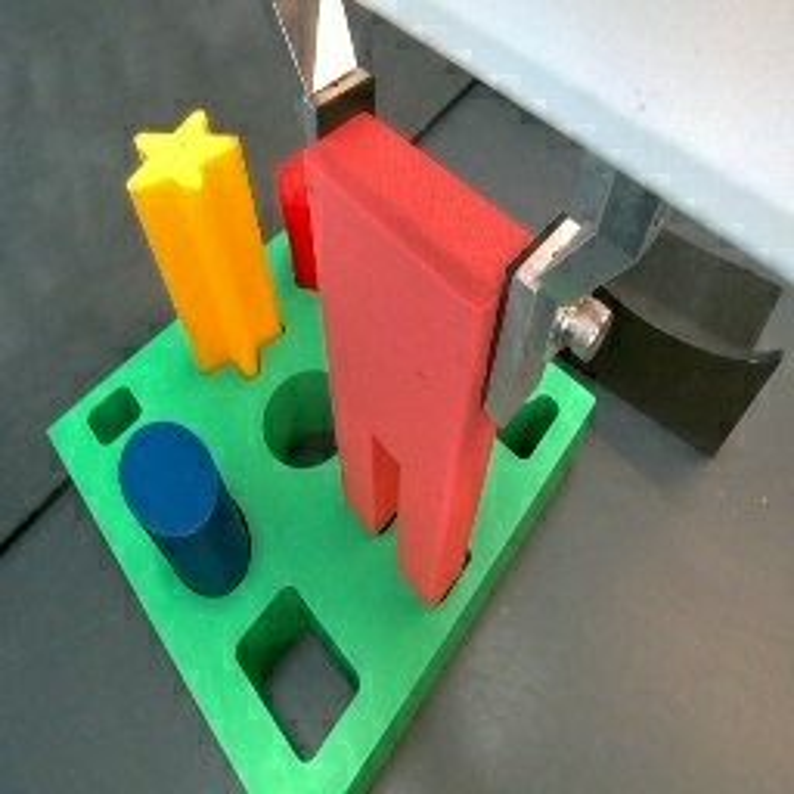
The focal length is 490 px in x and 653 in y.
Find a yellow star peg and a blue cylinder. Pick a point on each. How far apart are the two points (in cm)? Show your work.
Yellow star peg: pixel (206, 246), depth: about 23.9 cm
Blue cylinder: pixel (184, 507), depth: about 20.1 cm
Gap across the image: about 9.1 cm
Depth gap = 23.9 - 20.1 = 3.8 cm
Straight-line distance = sqrt(gap across the image^2 + depth gap^2) = sqrt(9.1^2 + 3.8^2) = 9.9 cm
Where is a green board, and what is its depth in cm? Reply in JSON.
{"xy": [361, 730], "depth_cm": 20.6}
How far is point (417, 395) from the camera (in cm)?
15.2
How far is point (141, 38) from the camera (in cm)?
34.9
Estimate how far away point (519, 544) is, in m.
0.286
